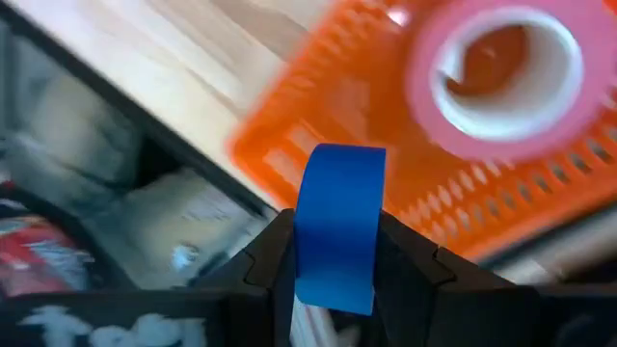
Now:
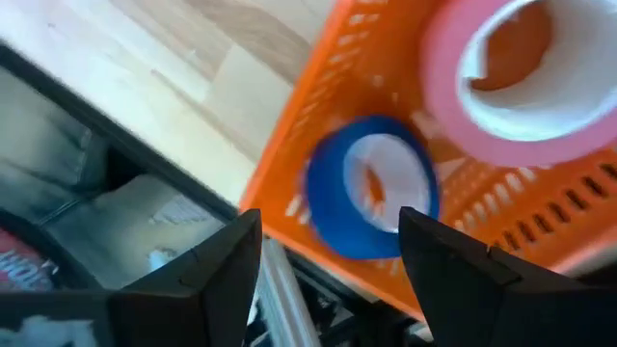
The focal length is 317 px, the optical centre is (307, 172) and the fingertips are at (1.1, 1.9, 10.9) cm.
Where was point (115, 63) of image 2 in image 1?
[154, 60]
